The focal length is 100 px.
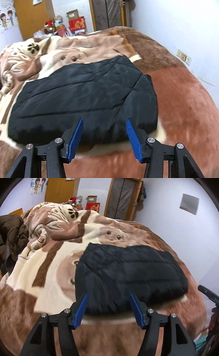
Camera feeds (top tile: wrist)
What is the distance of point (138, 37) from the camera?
2.175ft

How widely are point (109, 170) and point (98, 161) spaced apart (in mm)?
39

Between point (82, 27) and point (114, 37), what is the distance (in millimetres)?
2068

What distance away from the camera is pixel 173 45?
1.094 m

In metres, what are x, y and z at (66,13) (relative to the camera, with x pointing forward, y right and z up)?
(1.918, -1.042, 1.920)

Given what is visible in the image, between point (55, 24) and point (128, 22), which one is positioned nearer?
point (55, 24)

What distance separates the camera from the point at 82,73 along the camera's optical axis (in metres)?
0.304

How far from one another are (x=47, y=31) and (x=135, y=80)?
83.46 inches

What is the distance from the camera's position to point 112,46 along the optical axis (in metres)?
0.665

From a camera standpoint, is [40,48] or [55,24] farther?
[55,24]

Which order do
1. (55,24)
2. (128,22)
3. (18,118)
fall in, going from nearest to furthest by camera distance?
1. (18,118)
2. (55,24)
3. (128,22)

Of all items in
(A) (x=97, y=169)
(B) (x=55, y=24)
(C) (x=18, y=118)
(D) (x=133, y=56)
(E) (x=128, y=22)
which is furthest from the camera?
(E) (x=128, y=22)

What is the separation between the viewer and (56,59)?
1.883ft

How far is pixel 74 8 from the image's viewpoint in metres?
1.899

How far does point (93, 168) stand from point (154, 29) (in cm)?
189.8

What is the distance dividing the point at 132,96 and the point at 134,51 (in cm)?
39.3

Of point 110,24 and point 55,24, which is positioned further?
point 110,24

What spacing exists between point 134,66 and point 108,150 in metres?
0.266

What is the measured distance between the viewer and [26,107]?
10.10 inches

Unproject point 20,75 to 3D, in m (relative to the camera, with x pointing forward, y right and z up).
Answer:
(0.534, -0.640, 0.110)

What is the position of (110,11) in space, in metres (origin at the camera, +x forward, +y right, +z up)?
(2.328, 0.056, 2.189)

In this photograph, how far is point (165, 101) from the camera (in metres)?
0.292

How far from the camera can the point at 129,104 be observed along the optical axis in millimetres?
236
